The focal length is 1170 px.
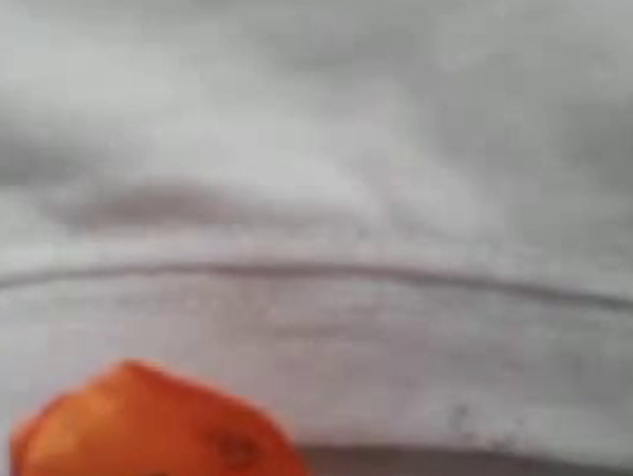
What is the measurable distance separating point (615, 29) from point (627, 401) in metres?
0.034

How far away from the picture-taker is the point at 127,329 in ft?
0.326

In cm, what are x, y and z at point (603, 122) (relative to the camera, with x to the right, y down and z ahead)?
(2.5, -1.0, 10.1)

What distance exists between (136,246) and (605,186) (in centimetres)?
4.1

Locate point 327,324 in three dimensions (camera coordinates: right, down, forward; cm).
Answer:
(0.1, 0.8, 10.1)

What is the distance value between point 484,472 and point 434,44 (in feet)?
0.134

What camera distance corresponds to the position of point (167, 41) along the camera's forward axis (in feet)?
0.334

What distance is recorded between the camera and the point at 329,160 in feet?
0.335

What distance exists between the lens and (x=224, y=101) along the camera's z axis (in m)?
0.102

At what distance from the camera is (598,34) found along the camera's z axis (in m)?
0.100

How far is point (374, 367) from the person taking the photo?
102 millimetres

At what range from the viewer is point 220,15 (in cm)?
10.2

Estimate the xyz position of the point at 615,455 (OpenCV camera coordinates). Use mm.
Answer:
(28, 20, 108)

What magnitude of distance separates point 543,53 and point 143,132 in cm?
3.5

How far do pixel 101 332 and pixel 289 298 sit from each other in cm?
1.6

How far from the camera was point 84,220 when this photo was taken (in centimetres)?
9.9

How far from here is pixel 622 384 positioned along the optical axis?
0.349ft
